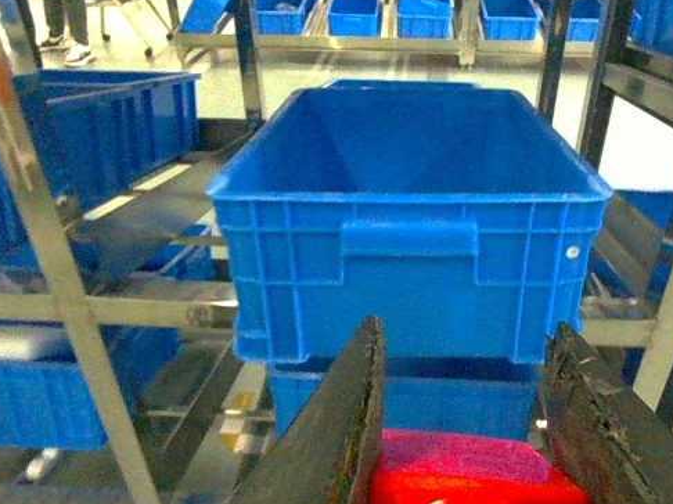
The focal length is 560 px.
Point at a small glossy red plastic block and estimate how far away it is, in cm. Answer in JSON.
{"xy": [441, 486], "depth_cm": 7.4}
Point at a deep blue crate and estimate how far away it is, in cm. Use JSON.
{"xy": [436, 212], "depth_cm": 42.7}
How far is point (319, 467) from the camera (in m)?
0.063
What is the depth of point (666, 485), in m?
0.070
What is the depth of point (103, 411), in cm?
69.3
